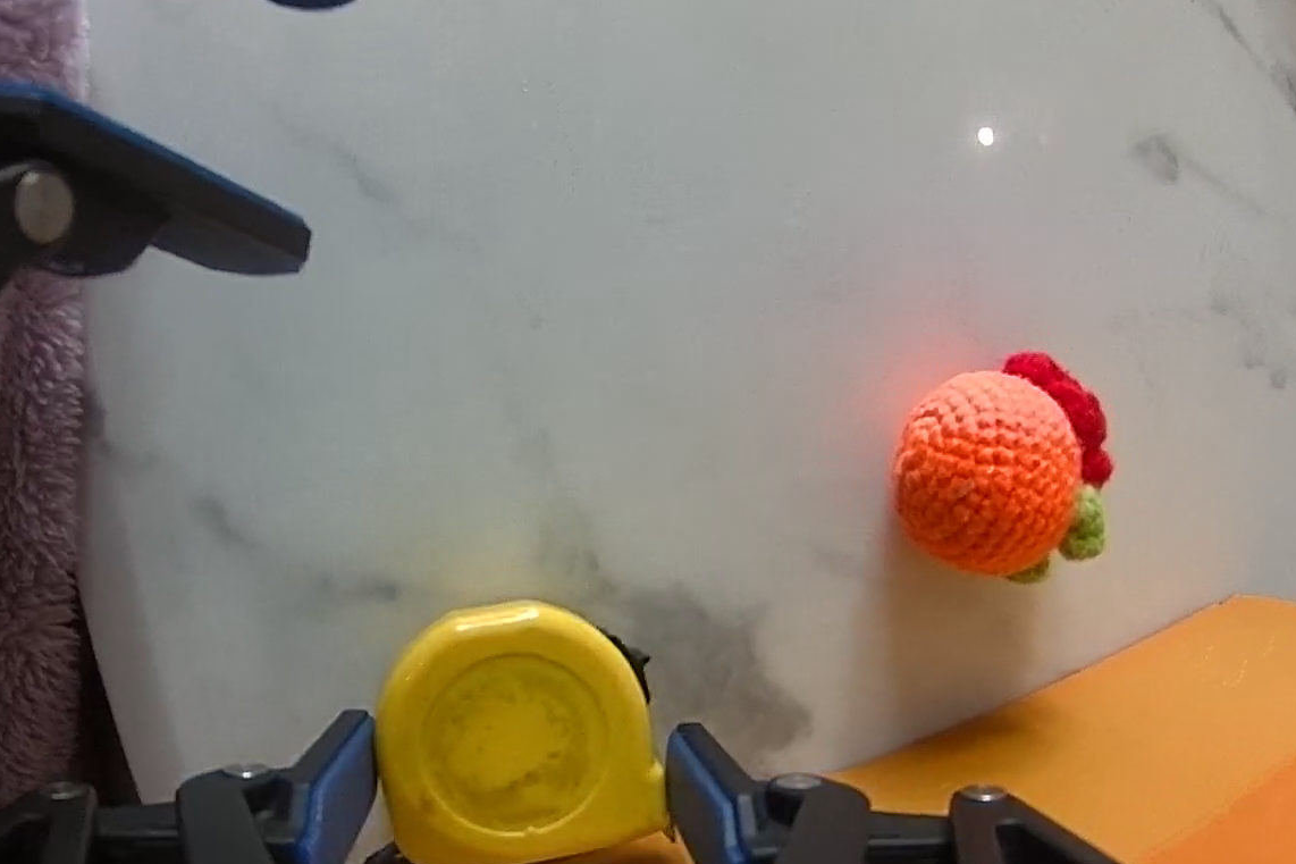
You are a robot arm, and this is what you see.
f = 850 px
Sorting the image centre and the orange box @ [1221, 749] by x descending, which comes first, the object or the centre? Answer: the object
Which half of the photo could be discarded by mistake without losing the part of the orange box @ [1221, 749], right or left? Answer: left
